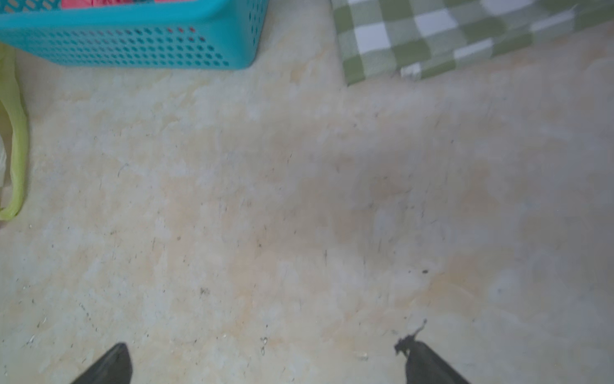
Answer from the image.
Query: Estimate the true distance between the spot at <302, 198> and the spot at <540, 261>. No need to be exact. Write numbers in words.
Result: Sixteen centimetres.
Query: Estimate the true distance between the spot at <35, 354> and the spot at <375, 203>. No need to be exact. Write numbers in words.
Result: Thirty-four centimetres.
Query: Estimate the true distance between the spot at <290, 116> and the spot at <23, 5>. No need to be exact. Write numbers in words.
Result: Thirty-three centimetres.
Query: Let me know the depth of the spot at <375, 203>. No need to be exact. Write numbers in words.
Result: Twenty-two centimetres.
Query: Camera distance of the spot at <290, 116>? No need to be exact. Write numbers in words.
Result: Twenty-five centimetres.
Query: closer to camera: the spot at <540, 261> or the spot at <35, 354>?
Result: The spot at <540, 261>.
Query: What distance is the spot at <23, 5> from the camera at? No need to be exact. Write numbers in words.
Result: Twenty-seven centimetres.
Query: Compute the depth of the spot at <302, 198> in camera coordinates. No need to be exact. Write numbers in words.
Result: Twenty-three centimetres.
